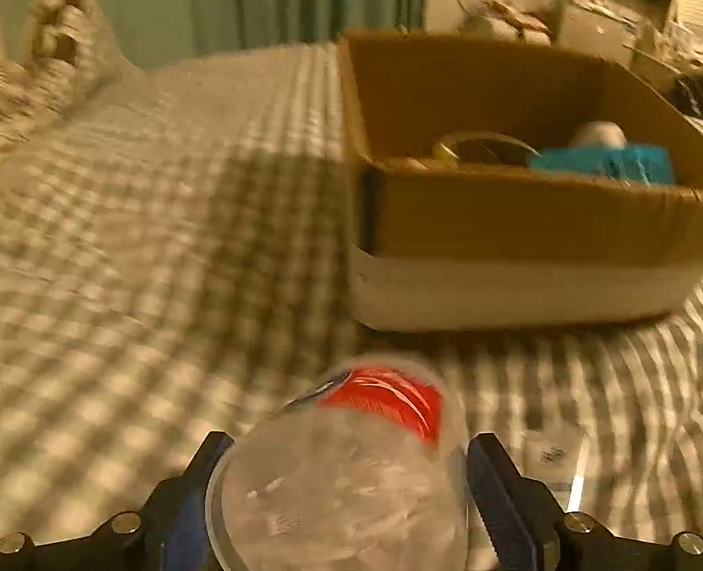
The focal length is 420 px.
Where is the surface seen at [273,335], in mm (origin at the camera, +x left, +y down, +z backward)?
(40, 25, -213)

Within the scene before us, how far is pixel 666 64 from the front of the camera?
56.38 inches

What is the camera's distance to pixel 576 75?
0.903 ft

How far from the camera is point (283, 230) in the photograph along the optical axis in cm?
27.1

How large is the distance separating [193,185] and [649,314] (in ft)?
1.058

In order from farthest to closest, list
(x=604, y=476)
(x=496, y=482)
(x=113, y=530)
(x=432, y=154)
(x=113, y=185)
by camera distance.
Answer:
(x=432, y=154)
(x=113, y=185)
(x=604, y=476)
(x=496, y=482)
(x=113, y=530)

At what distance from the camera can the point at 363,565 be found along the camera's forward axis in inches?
3.25

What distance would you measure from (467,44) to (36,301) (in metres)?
0.312

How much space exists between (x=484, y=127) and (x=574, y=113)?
84 mm

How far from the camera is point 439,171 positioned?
0.449ft

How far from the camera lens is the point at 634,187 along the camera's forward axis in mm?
139

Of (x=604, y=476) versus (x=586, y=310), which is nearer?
(x=604, y=476)

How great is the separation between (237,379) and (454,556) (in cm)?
13.4

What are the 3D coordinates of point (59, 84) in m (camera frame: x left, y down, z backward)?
(0.304, -0.223, -0.328)

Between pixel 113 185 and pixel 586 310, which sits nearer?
pixel 586 310

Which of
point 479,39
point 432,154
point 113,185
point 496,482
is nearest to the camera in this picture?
point 496,482

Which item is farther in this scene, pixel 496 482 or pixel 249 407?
pixel 249 407

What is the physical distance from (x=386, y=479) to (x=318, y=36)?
90.28 inches

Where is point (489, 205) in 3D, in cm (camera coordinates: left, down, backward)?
(-5.0, -3.0, -14.6)

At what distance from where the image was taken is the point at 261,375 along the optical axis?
19.7 cm

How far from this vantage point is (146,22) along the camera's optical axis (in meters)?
0.974

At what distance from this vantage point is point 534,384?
20.3 cm

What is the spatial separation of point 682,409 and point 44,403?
0.980ft
